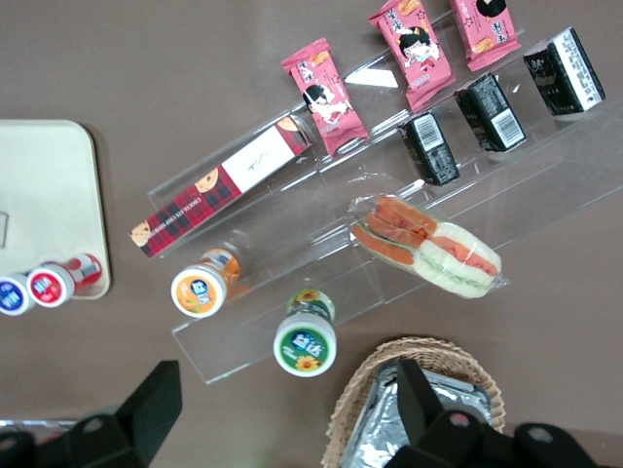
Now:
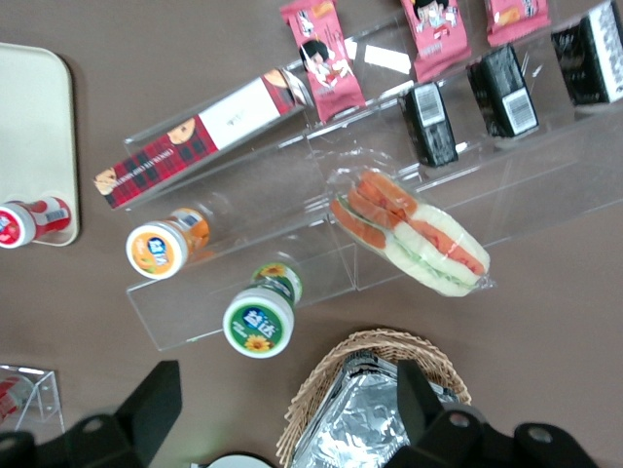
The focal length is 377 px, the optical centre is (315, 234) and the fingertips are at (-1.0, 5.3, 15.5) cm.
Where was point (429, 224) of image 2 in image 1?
[448, 238]
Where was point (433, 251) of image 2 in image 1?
[453, 260]
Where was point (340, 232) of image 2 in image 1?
[363, 253]
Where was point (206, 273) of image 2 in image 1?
[243, 306]
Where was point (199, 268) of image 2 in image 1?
[237, 302]
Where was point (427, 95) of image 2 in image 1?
[426, 124]
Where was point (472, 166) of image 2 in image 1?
[473, 180]
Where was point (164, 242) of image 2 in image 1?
[206, 282]
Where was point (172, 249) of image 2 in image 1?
[214, 288]
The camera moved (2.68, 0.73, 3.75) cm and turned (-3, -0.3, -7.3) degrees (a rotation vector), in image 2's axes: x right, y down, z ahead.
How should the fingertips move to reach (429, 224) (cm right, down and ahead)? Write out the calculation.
Match in image 1: (448, 238)
Lens distortion: small
Without the rotation = (448, 238) rotated by (3, 0.3, 7.3) degrees = (450, 235)
Disparity in x = 450 - 429 = 21 px
Pixels from centre = 450 - 315 = 135 px
Depth = (focal length * move right - pixels from centre * move ahead) / disparity = (377 * 2.68 - 135 * 3.75) / 21 = (1010.36 - 506.25) / 21 = 504.11 / 21 = 24.0 cm
Right of the camera = (x - centre x) * depth / focal length = (429 - 315) * 24.0 / 377 = 7.3 cm
Down from the camera = (y - centre y) * depth / focal length = (224 - 234) * 24.0 / 377 = -0.6 cm
Offset = (right, down, depth) - fingertips = (7.3, -0.6, 24.0) - (-1.0, 5.3, 15.5) = (8.3, -5.9, 8.5) cm
Between the fingers? no
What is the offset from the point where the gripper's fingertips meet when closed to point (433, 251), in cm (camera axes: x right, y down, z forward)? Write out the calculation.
Match in image 1: (453, 260)
Lens distortion: small
Without the rotation = (453, 260) rotated by (3, 0.3, 7.3) degrees = (452, 258)
Disparity in x = 452 - 433 = 19 px
Pixels from centre = 452 - 315 = 137 px
Depth = (focal length * move right - pixels from centre * move ahead) / disparity = (377 * 2.68 - 137 * 3.75) / 19 = (1010.36 - 513.75) / 19 = 496.61 / 19 = 26.1 cm
Right of the camera = (x - centre x) * depth / focal length = (433 - 315) * 26.1 / 377 = 8.2 cm
Down from the camera = (y - centre y) * depth / focal length = (251 - 234) * 26.1 / 377 = 1.2 cm
Offset = (right, down, depth) - fingertips = (8.2, 1.2, 26.1) - (-1.0, 5.3, 15.5) = (9.2, -4.1, 10.6) cm
Between the fingers? no
